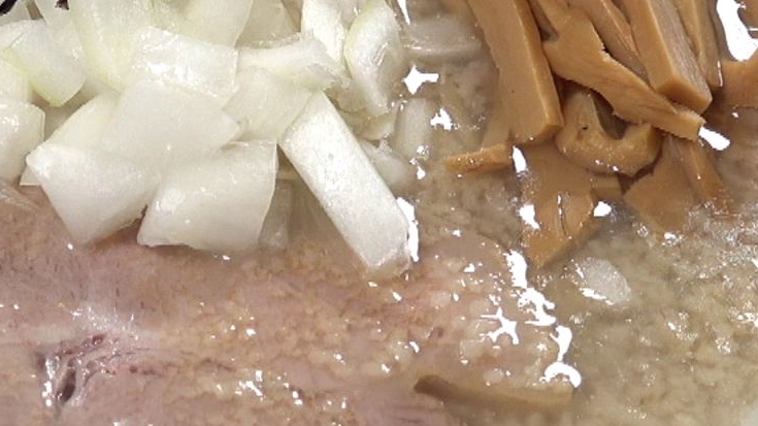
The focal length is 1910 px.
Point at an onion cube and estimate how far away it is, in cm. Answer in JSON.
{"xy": [350, 188], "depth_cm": 27.1}
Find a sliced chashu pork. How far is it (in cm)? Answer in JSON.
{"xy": [46, 350], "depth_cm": 25.3}
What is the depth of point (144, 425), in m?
0.245
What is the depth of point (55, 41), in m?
0.281
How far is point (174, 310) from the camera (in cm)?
25.9
